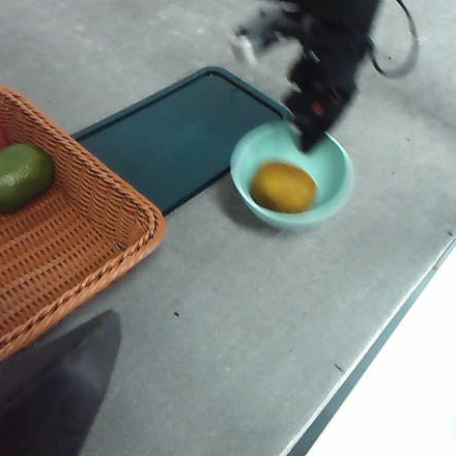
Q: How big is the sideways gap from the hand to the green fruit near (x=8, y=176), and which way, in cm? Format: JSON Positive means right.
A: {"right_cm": -27.3}
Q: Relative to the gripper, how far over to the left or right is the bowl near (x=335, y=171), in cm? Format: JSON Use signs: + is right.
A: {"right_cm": 4.3}
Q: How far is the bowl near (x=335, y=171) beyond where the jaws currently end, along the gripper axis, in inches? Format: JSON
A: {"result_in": 15.8}
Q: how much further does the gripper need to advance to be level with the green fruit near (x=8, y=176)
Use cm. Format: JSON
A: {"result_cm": 32.6}
